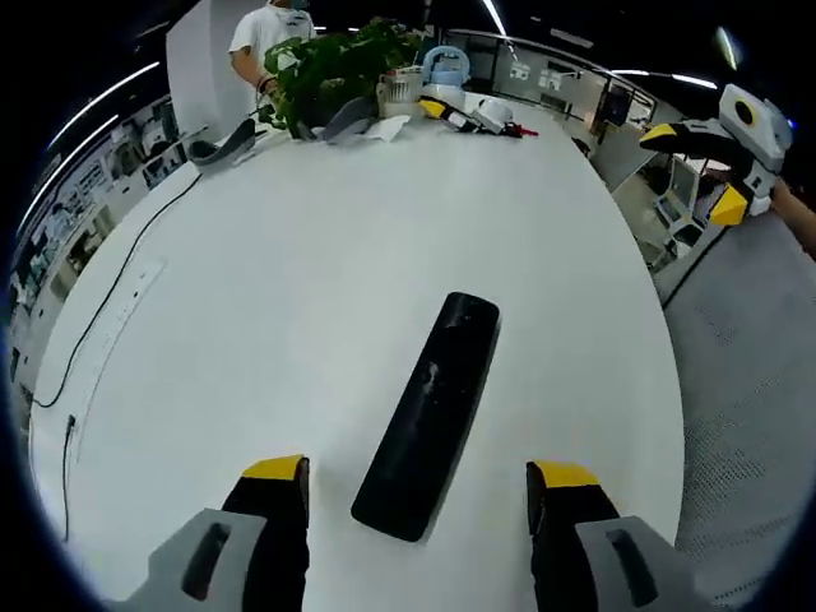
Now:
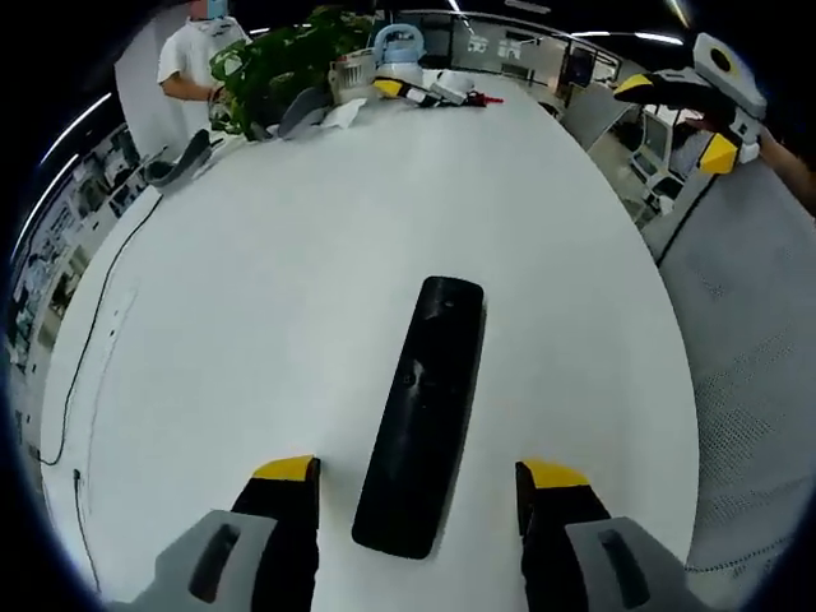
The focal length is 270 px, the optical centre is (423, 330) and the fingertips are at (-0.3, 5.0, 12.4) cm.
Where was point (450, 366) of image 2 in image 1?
[462, 370]
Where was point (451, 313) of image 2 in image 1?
[468, 325]
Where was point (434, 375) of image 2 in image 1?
[446, 376]
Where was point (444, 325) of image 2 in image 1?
[461, 335]
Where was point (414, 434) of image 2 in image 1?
[422, 427]
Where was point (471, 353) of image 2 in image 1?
[482, 361]
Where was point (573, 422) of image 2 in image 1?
[572, 435]
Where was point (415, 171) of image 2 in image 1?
[449, 193]
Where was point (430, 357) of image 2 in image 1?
[445, 360]
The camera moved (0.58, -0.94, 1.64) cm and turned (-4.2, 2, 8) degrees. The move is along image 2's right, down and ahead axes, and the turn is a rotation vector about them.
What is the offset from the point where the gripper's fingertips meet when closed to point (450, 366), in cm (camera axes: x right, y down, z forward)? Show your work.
Match in image 1: (462, 370)
Lens distortion: small
Without the rotation = (462, 370) rotated by (4.2, -2, -8) degrees = (456, 345)
Disparity in y = 345 - 366 = -21 px
Pixels from centre = 345 - 330 = 15 px
Depth = (focal length * move down - pixels from centre * move ahead) / disparity = (270 * (-0.94) - 15 * 1.64) / (-21) = (-253.8 - 24.6) / (-21) = -278.4 / (-21) = 13.3 cm
Right of the camera = (x - centre x) * depth / focal length = (450 - 423) * 13.3 / 270 = 1.3 cm
Down from the camera = (y - centre y) * depth / focal length = (366 - 330) * 13.3 / 270 = 1.8 cm
From the fingertips = (right, down, depth) - fingertips = (1.3, 1.8, 13.3) - (-0.3, 5.0, 12.4) = (1.6, -3.2, 0.9) cm
Would closing now pinch that exact spot? no
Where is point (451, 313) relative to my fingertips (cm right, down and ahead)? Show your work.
Match in image 1: (468, 325)
Lens distortion: too large to triangulate
Depth ≈ 14.7 cm
Right of the camera = (x - centre x) * depth / focal length = (451 - 423) * 14.7 / 270 = 1.5 cm
Down from the camera = (y - centre y) * depth / focal length = (313 - 330) * 14.7 / 270 = -0.9 cm
From the fingertips = (right, down, depth) - fingertips = (1.5, -0.9, 14.7) - (-0.3, 5.0, 12.4) = (1.8, -5.9, 2.3) cm
Would closing now pinch that exact spot? no
